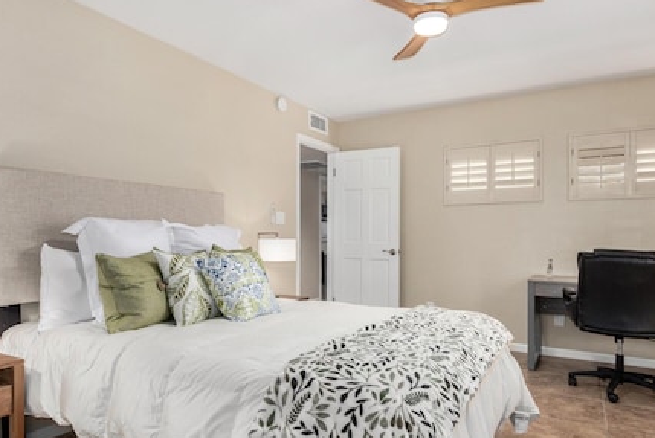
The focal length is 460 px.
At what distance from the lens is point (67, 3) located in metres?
2.68

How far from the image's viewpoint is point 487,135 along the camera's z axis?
188 inches

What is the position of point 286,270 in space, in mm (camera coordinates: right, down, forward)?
(-407, 512, 4460)

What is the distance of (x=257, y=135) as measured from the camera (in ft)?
13.9

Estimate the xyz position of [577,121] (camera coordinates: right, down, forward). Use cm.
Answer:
(229, -88, 442)

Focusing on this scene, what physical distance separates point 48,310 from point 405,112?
4.06m

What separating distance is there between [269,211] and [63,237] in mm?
2081

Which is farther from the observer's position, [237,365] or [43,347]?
[43,347]

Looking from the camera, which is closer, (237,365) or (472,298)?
(237,365)

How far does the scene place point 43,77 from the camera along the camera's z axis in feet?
8.33

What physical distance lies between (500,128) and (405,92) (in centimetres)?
104

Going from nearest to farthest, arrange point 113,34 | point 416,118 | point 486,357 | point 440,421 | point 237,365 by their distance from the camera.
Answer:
point 440,421
point 237,365
point 486,357
point 113,34
point 416,118

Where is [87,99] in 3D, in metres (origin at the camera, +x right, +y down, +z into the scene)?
(-1.44, -0.71, 2.77)

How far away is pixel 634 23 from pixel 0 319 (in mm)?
4150

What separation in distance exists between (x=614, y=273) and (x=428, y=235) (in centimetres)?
194

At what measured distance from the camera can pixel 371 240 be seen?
5147mm

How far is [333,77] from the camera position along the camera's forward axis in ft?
13.3

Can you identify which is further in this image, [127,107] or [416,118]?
[416,118]

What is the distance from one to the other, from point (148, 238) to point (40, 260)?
55 cm

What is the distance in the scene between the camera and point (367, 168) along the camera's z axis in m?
5.25

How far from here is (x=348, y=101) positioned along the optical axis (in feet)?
15.7

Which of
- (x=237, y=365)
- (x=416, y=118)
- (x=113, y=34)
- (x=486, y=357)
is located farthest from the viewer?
(x=416, y=118)

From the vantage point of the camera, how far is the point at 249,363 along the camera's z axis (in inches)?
65.3
